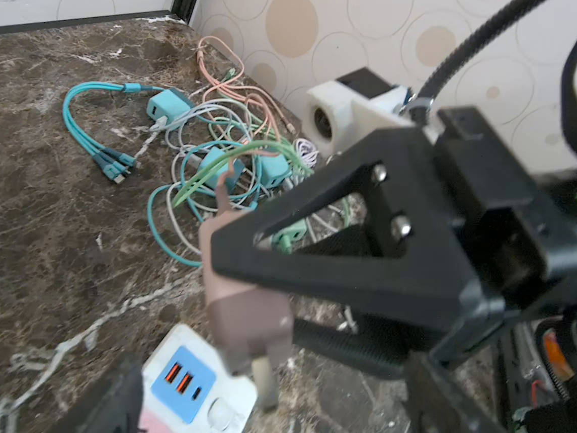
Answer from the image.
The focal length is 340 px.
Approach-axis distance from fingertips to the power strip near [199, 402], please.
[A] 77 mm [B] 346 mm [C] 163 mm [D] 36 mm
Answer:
[A]
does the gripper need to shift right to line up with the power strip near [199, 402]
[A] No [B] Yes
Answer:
[A]
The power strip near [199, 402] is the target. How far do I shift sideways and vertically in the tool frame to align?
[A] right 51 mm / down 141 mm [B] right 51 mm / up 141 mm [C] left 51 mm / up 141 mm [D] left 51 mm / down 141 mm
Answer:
[D]
